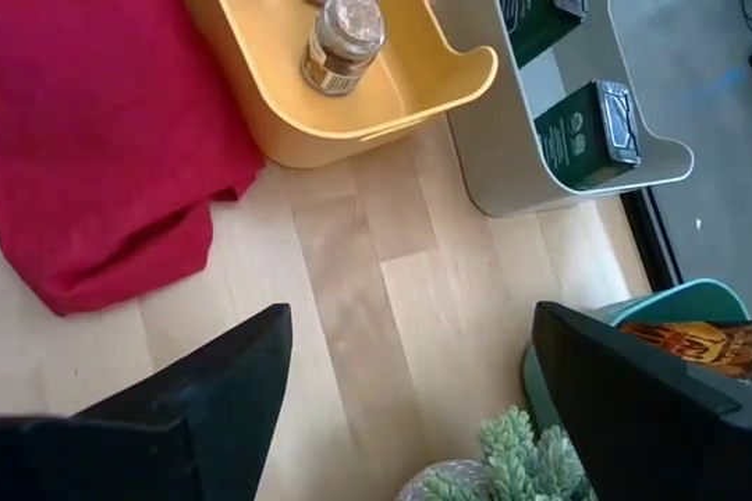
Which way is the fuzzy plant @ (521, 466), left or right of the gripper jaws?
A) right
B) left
A
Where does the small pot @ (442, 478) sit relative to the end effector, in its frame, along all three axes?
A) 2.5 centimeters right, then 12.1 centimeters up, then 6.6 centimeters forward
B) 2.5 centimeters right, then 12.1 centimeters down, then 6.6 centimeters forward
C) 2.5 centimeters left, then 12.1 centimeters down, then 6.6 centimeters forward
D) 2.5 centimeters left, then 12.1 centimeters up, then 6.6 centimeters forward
B
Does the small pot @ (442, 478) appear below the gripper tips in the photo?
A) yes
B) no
A
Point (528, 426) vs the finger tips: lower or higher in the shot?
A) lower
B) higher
A
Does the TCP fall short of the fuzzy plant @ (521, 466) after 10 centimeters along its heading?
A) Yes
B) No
B
